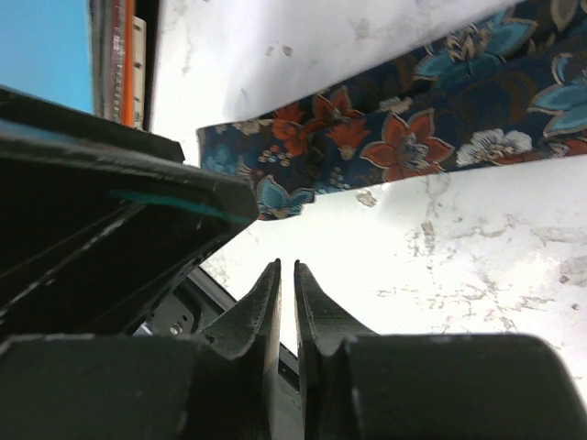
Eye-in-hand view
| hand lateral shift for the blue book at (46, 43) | left: 0.165m |
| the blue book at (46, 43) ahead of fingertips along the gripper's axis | 0.171m |
